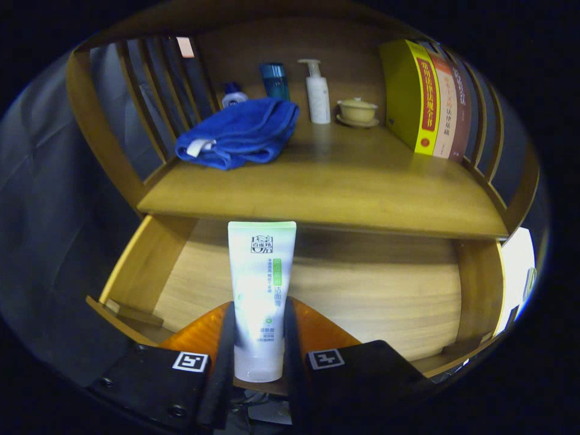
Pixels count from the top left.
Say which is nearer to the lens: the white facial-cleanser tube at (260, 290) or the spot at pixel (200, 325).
The spot at pixel (200, 325) is closest.
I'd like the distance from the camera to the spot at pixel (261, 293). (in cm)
It's 11.6 cm away.
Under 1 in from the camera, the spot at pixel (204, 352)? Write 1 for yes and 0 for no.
0
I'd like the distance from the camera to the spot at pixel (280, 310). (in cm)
About 11.5 cm from the camera.
